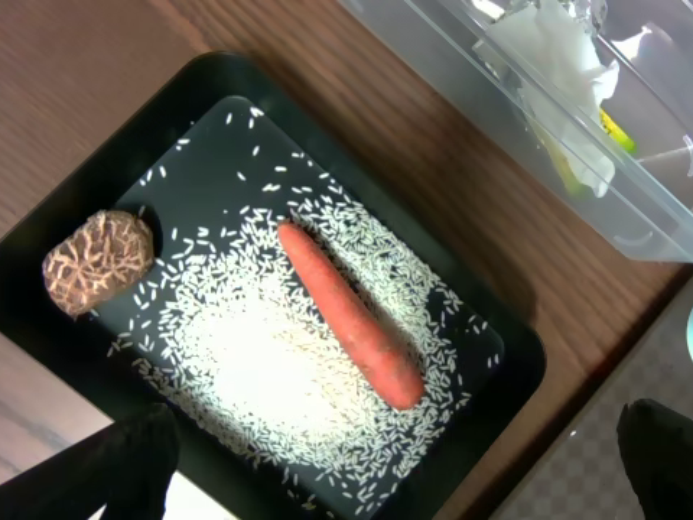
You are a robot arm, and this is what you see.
Input: Is the black tray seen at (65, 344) right of the gripper or left of it?
Output: left
Input: How much more forward travel do the fingers need to be level with the carrot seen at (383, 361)? (in cm)
Output: 15.2 cm
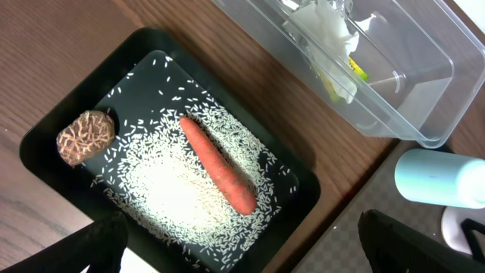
Input: Is the black tray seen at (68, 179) right of the gripper or left of it?
Output: left
Input: How much more forward travel do the fingers need to be level with the carrot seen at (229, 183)? (in cm)
Output: 15.5 cm
